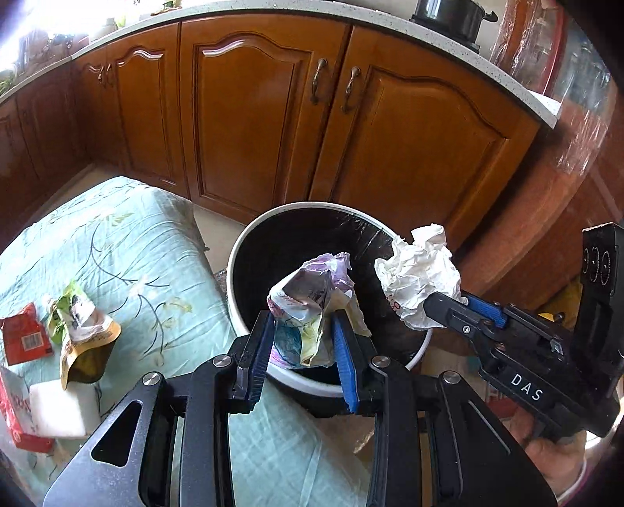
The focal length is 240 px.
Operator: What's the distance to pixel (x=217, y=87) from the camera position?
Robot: 498 mm
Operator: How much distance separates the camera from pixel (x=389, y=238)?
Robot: 273 mm
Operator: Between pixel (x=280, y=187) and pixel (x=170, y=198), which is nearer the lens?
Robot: pixel (x=170, y=198)
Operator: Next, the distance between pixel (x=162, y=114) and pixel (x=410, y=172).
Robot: 788 mm
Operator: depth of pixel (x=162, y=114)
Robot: 613 mm
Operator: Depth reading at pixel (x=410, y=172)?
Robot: 504 mm
